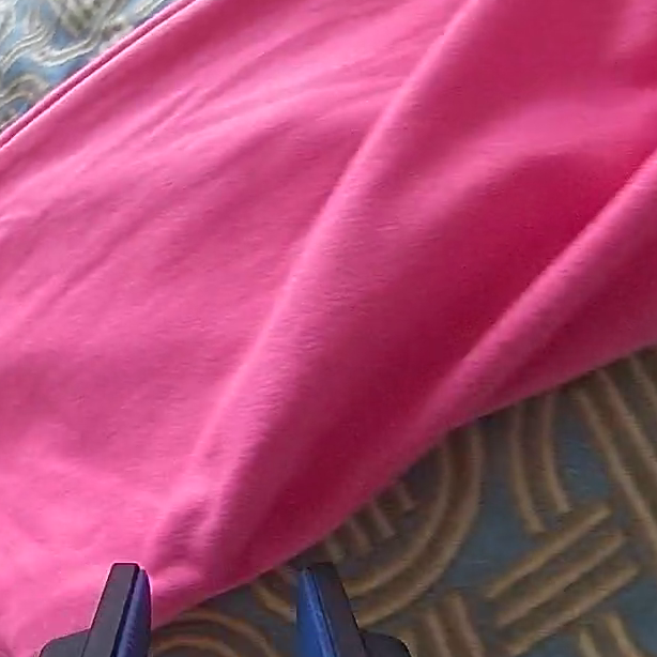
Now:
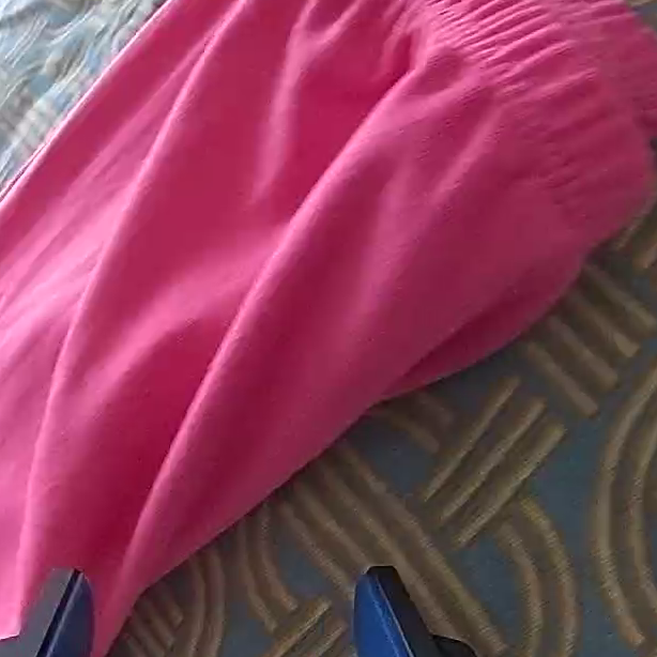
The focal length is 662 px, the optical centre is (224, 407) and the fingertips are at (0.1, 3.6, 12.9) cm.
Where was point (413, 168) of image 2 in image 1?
out of view
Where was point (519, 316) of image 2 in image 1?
out of view
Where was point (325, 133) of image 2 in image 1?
out of view
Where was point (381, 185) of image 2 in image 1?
out of view
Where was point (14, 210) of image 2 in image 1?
[227, 4]
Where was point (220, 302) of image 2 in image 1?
[594, 144]
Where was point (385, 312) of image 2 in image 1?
out of view
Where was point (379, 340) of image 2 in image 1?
out of view
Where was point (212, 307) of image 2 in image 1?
[582, 147]
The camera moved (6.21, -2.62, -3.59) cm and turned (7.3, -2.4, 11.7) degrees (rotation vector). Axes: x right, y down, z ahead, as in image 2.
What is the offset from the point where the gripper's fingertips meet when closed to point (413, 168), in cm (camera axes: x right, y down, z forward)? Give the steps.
Same point in image 1: out of view, so can't triangulate
Depth ≈ 10.7 cm
Right of the camera ≈ 3.3 cm
Down from the camera ≈ -4.2 cm
Offset = (right, down, depth) - fingertips = (3.3, -4.2, 10.7) - (0.1, 3.6, 12.9) = (3.2, -7.8, -2.2) cm
If I closed now, would that point be between the fingertips? no
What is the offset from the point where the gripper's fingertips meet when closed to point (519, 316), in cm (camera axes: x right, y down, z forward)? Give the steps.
Same point in image 1: out of view, so can't triangulate
Depth ≈ 11.7 cm
Right of the camera ≈ 5.7 cm
Down from the camera ≈ -1.8 cm
Offset = (right, down, depth) - fingertips = (5.7, -1.8, 11.7) - (0.1, 3.6, 12.9) = (5.6, -5.4, -1.2) cm
If I closed now, would that point be between the fingertips? no
